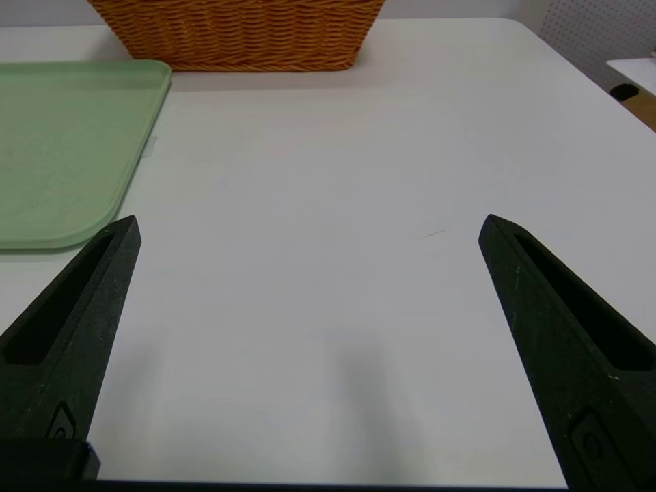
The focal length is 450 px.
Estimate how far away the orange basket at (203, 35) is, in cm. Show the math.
Actual size: about 23.3 cm
Opposite edges: (117, 35), (365, 35)
Apparent size = 365 - 117 = 248 px
Distance = focal length * actual size / apparent size = 450 * 23.3 / 248 = 42.3 cm
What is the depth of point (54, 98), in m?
0.406
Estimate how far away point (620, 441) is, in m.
0.071
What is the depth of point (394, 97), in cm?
40.3
